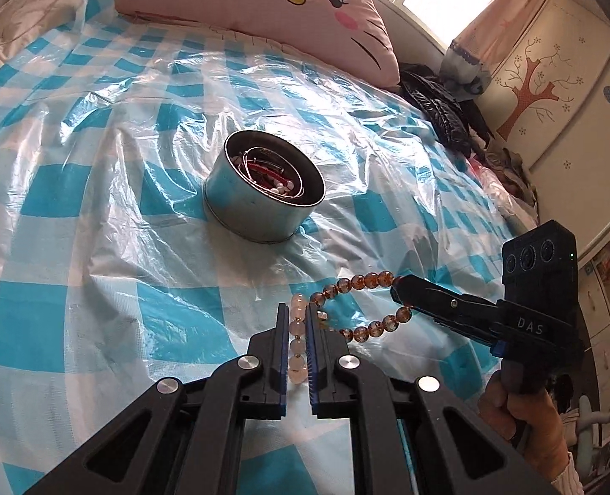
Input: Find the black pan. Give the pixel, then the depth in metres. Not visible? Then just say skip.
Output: skip
